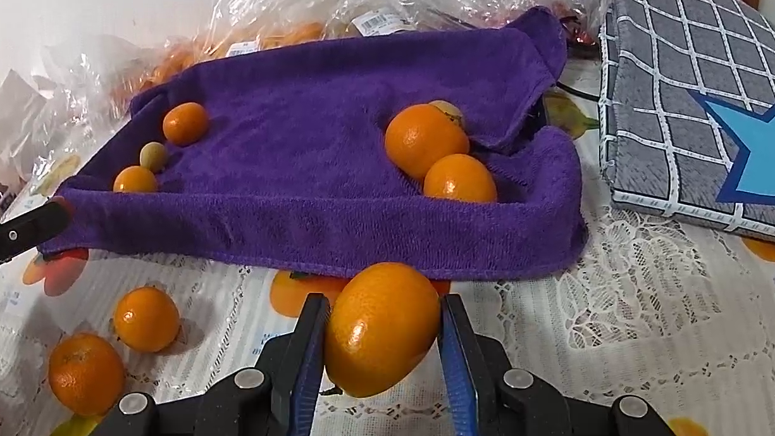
Looking from the bottom of the picture upward, is the bigger orange at column 419, row 137 seen later than the yellow fruit at column 384, row 319?
=> Yes.
If objects in the photo were listed from top to bottom, which of the bigger orange at column 419, row 137 or the yellow fruit at column 384, row 319 would come later?
=> The yellow fruit.
